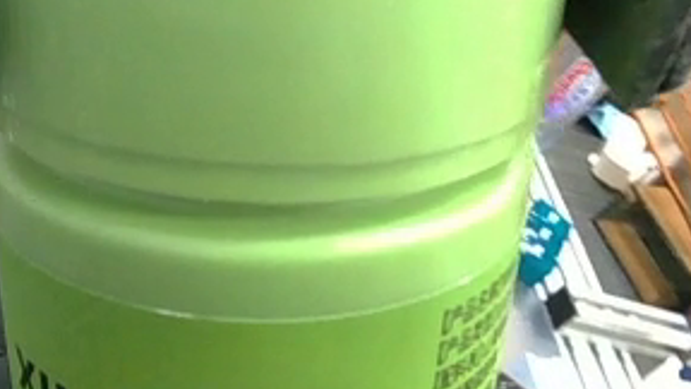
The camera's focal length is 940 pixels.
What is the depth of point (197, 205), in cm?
7.0
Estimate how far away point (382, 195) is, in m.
0.071
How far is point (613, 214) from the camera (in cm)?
273.6
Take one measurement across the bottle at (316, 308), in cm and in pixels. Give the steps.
Physical size ≈ 4.6 cm
Endpoints: (3, 308), (507, 308)
Size in pixels = 507 - 3 = 504 px
